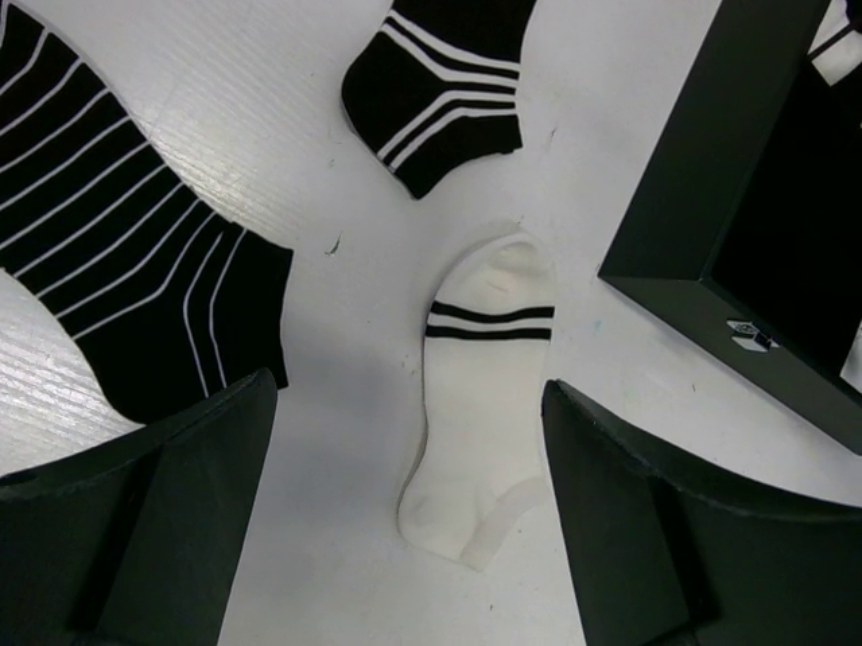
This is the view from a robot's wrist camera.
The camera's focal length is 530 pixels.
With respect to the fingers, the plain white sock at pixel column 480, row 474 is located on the right.
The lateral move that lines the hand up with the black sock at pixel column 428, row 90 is 0.3 cm to the right.
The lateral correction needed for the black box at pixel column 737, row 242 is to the right.
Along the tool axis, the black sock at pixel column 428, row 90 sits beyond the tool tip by 18.2 cm.
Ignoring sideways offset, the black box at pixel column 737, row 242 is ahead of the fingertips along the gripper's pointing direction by 17.1 cm.
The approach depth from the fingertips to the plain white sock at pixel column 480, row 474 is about 4.9 cm.
